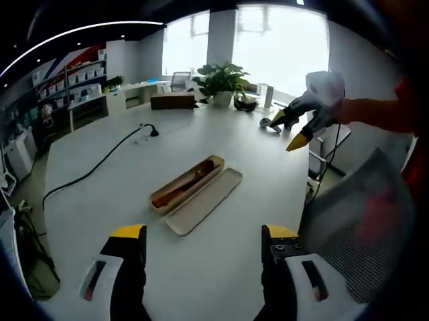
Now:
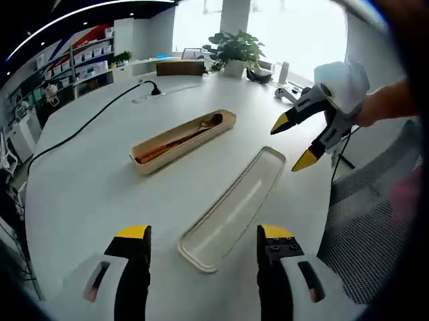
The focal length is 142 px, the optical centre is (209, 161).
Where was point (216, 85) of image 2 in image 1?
[207, 120]
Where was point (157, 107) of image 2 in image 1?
[157, 148]
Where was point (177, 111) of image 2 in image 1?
[176, 155]
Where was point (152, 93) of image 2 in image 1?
[151, 135]
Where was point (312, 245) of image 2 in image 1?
hidden
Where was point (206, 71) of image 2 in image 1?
[197, 105]
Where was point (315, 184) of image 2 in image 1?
[290, 209]
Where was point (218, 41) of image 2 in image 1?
[206, 73]
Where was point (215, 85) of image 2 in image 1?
[206, 120]
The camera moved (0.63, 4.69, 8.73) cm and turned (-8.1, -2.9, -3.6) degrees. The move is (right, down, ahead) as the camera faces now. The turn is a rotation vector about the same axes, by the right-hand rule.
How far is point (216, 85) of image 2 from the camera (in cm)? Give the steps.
In image 1: (207, 120)
Lens distortion: too large to triangulate
Estimated depth ≈ 58.8 cm
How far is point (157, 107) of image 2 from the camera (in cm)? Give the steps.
In image 1: (157, 148)
Lens distortion: too large to triangulate
Estimated depth ≈ 37.5 cm
